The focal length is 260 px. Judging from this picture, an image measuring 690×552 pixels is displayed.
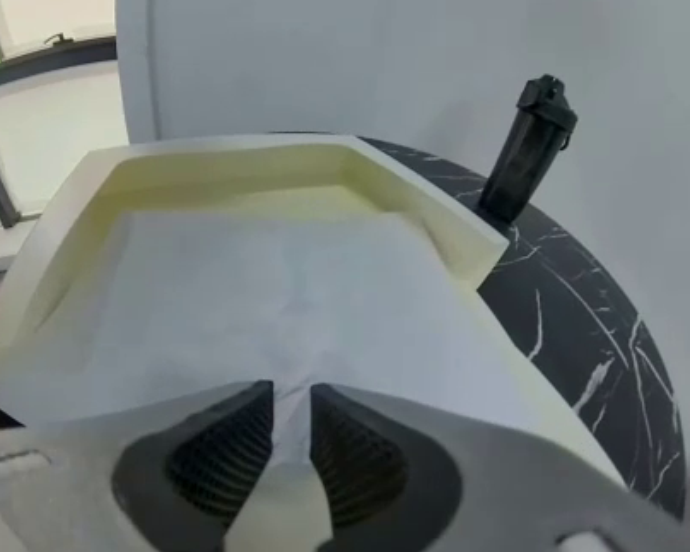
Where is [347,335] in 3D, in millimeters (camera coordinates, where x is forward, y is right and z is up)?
(139, 2, -32)

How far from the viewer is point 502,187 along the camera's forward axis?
0.378 meters

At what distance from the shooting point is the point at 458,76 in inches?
25.55

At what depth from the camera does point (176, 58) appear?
582 mm

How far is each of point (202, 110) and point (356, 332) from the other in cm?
101.6

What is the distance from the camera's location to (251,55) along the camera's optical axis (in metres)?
0.683

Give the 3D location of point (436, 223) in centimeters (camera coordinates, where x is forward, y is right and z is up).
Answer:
(22.6, 8.1, 4.5)

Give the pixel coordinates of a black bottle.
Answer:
(528,151)

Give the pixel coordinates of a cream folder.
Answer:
(229,178)

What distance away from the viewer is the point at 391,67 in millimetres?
837

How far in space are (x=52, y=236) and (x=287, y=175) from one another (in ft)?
0.705

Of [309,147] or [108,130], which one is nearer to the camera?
[309,147]

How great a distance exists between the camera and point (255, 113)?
0.828 meters

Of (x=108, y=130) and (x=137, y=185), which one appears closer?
(x=137, y=185)

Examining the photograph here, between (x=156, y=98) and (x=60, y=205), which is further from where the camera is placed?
(x=156, y=98)

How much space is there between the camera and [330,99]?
0.889 meters

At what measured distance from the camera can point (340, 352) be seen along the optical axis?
0.438 feet

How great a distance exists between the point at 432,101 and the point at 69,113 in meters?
1.691

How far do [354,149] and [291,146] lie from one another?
7.1cm
